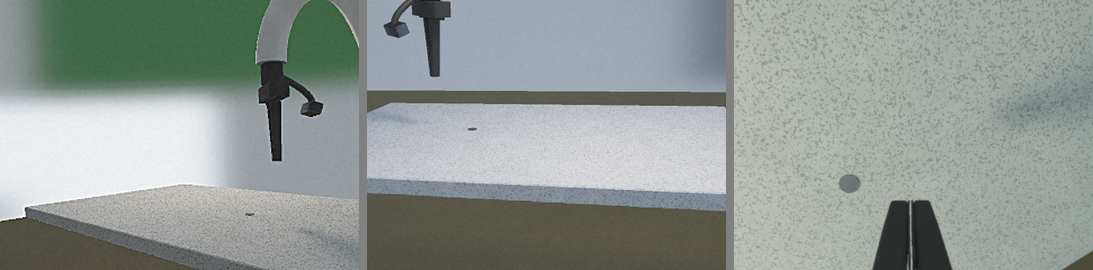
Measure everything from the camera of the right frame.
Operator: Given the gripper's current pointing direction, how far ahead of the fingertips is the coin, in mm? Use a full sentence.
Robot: The fingertips would come level with the coin after a forward move of 116 millimeters.
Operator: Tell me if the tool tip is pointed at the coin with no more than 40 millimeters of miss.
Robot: No.
